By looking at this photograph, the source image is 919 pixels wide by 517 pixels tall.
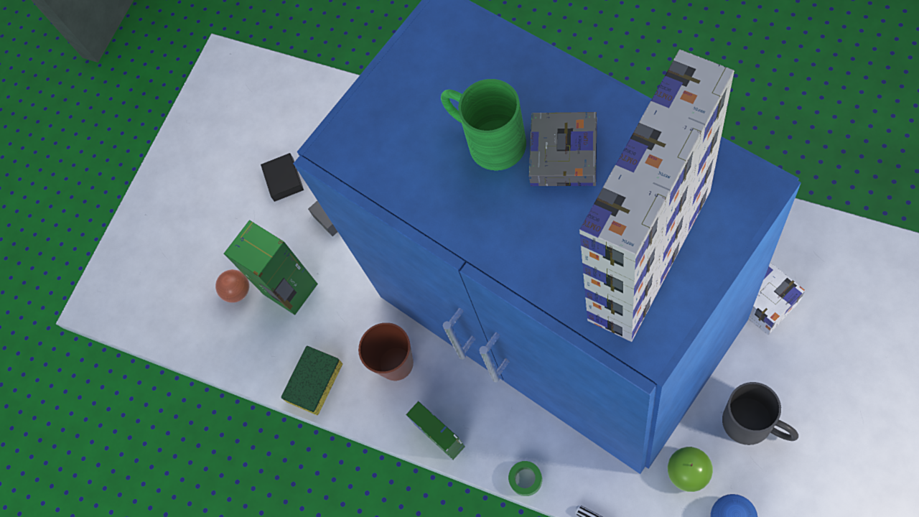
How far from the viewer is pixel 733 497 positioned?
1467 millimetres

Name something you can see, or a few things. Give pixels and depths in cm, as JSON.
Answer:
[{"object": "cup", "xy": [386, 351], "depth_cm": 167.8}, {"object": "mug", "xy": [754, 415], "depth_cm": 155.6}]

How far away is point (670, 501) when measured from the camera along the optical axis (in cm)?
153.1

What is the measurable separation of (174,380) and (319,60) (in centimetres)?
90.2

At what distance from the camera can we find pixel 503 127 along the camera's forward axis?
1121 millimetres

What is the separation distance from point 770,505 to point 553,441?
1.094 feet

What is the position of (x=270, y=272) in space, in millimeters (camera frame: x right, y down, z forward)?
(-293, 22, 1578)

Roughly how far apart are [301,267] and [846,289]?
870 millimetres

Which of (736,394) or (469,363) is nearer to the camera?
(736,394)

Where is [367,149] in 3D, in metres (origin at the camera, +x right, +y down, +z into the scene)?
(-0.113, -0.133, 1.243)

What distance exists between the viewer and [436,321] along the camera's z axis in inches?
61.33

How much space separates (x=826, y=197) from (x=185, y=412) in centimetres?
155.8

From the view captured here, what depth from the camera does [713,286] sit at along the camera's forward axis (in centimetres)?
111.8

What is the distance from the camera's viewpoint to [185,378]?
2395 millimetres

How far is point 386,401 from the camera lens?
5.419 ft

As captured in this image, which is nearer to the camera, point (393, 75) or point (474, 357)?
point (393, 75)

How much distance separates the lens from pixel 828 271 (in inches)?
63.98

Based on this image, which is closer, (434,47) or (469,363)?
(434,47)
